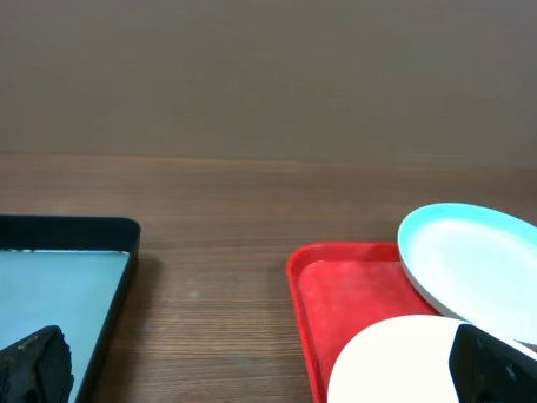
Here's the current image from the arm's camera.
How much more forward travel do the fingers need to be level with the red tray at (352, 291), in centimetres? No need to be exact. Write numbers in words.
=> twenty-two centimetres
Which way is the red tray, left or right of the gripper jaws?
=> right
